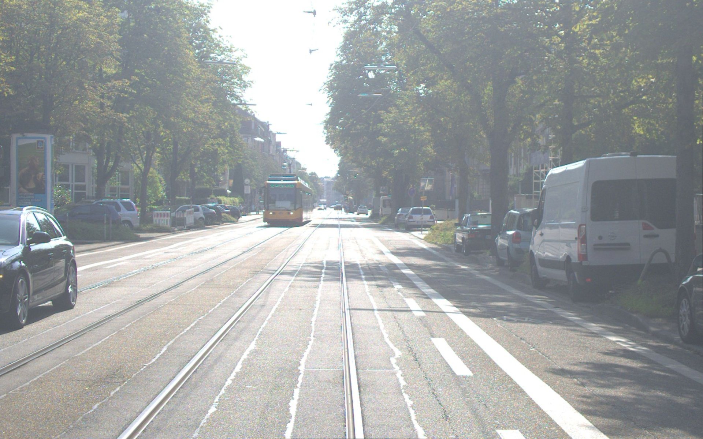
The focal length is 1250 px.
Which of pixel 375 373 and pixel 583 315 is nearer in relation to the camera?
pixel 375 373

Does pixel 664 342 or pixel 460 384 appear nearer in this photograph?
pixel 460 384

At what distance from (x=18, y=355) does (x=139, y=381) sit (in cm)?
223

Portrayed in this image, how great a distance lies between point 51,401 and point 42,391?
445 mm

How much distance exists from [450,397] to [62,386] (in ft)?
10.3

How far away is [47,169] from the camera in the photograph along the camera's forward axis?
45.4m

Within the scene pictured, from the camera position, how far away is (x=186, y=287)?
22213 mm

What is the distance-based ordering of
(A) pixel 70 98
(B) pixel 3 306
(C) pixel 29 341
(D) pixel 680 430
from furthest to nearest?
1. (A) pixel 70 98
2. (B) pixel 3 306
3. (C) pixel 29 341
4. (D) pixel 680 430

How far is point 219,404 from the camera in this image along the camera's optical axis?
30.3ft

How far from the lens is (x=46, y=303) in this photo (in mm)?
15527

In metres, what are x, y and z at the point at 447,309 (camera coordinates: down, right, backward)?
(1.36, 1.42, -18.19)

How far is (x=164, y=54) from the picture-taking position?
58806mm

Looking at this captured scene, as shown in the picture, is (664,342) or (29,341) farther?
(664,342)

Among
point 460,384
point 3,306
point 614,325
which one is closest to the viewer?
point 460,384

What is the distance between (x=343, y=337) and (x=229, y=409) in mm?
5005

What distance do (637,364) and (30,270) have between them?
729cm

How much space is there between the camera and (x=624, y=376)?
456 inches

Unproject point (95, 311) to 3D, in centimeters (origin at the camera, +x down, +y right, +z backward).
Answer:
(131, -345, -1706)

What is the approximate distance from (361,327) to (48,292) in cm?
392

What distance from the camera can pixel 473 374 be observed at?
1114 cm

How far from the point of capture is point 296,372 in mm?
11150

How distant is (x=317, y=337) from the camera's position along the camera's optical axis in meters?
14.1

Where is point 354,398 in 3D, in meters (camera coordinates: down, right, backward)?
(1.45, 0.04, -9.97)
